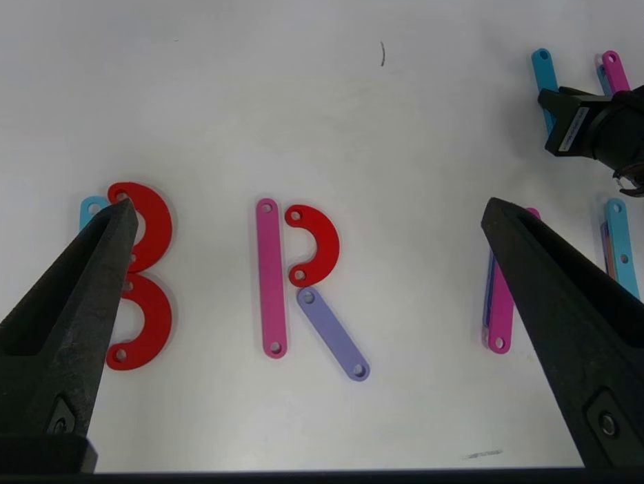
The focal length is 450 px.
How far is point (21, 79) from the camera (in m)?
0.365
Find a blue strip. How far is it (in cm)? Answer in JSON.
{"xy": [542, 58], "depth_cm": 47.2}
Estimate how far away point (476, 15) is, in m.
0.472
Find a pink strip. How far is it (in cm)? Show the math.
Location: (272, 302)
Endpoints: (267, 198), (275, 358)
Size in pixels = sqrt((275 - 267)^2 + (358 - 198)^2) = 160 px
Real size ≈ 13.0 cm
Depth = focal length * real size / size in pixels = 450 * 13.0 / 160 = 36.6 cm
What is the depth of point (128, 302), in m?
0.339
